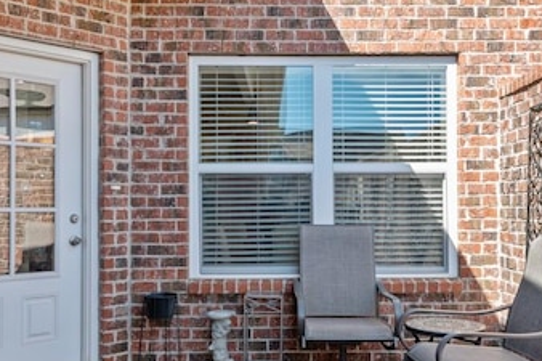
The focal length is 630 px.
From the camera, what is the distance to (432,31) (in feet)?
15.0

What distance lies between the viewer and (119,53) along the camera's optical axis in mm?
4271

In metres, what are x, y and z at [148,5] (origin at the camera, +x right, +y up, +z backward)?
(-0.86, 1.21, -4.37)

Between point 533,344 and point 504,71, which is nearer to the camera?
point 533,344

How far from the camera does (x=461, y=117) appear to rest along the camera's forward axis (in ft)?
15.0

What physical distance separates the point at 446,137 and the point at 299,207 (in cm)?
115

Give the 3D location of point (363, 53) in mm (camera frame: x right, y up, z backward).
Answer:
(632, 880, -4538)

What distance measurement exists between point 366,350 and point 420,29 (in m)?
2.25

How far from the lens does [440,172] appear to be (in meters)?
4.63

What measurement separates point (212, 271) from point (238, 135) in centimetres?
99

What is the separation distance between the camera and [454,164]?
461 centimetres

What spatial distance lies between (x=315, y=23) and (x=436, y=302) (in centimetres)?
210

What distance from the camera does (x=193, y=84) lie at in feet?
14.7

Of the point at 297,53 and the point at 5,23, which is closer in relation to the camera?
the point at 5,23

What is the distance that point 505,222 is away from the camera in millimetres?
4431

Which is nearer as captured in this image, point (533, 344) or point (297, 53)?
point (533, 344)

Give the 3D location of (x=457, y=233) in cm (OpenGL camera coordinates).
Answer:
(129, -37, -455)

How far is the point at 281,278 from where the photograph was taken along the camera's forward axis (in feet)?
14.3

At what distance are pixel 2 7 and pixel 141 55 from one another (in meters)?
1.00

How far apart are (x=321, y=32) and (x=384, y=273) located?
174cm

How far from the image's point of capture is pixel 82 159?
414 centimetres
